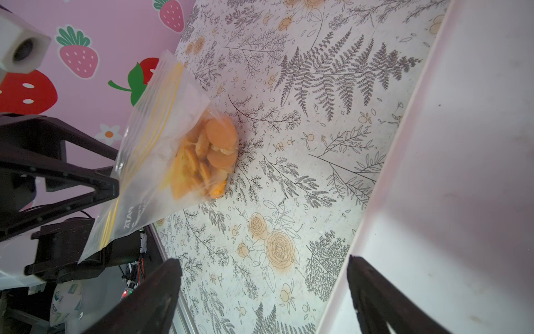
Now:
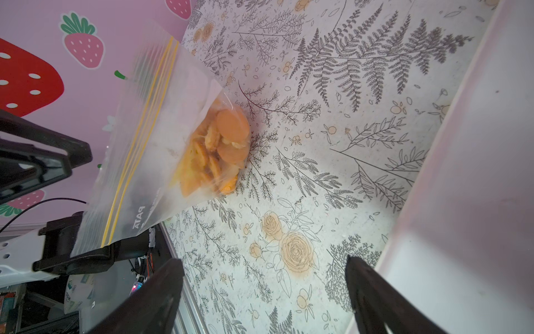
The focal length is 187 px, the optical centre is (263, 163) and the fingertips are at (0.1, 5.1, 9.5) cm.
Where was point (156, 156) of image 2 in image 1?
[150, 162]
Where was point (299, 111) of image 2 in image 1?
[282, 120]
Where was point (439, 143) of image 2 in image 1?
[395, 148]
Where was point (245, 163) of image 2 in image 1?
[233, 168]
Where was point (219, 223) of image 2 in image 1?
[209, 226]
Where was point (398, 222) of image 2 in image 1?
[366, 218]
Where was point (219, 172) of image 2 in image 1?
[208, 177]
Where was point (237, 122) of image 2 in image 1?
[224, 130]
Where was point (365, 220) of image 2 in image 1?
[338, 217]
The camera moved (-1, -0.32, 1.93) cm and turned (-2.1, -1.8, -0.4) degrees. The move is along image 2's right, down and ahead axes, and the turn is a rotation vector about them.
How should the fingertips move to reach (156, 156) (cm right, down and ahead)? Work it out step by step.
Match in image 1: (150, 162)
Lens distortion: small
With the camera's turn undone = (150, 162) rotated by (2.1, 1.8, 0.4) degrees = (158, 154)
Disparity in x = 158 - 156 = 2 px, too small to triangulate
Estimated depth: about 15.7 cm
Right of the camera = (x - centre x) * depth / focal length = (156 - 263) * 15.7 / 187 = -9.0 cm
Down from the camera = (y - centre y) * depth / focal length = (156 - 163) * 15.7 / 187 = -0.6 cm
From the fingertips = (right, down, depth) - fingertips = (-9.0, -0.6, 15.7) - (0.1, 5.1, 9.5) = (-9.1, -5.7, 6.2) cm
Between the fingers? no
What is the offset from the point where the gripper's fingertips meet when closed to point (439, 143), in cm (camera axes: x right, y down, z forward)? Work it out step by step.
Match in image 1: (395, 148)
Lens distortion: small
With the camera's turn undone = (395, 148) rotated by (2.1, 1.8, 0.4) degrees = (405, 142)
Disparity in x = 405 - 439 = -34 px
Pixels from centre = 405 - 263 = 142 px
Depth = (focal length * move right - pixels from centre * move ahead) / disparity = (187 * (-1) - 142 * 1.93) / (-34) = (-187 - 274.06) / (-34) = -461.06 / (-34) = 13.6 cm
Right of the camera: about 12.8 cm
Down from the camera: about -1.3 cm
From the fingertips = (right, down, depth) - fingertips = (12.8, -1.3, 13.6) - (0.1, 5.1, 9.5) = (12.7, -6.4, 4.1) cm
Between the fingers? no
